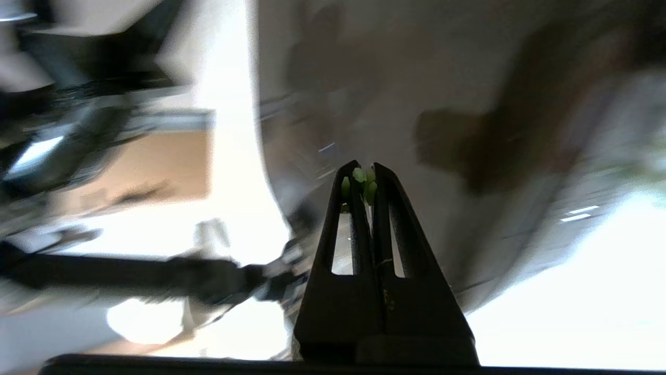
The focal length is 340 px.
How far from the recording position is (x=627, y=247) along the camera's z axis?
260mm

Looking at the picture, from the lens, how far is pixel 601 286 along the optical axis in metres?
0.276

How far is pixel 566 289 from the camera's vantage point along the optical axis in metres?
0.295

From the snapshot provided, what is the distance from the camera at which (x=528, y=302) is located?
31.8 cm

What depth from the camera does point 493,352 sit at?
1.141 ft

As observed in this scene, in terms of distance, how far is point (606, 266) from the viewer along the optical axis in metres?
0.272

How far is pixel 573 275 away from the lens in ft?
0.948

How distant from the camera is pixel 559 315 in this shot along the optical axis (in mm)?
301
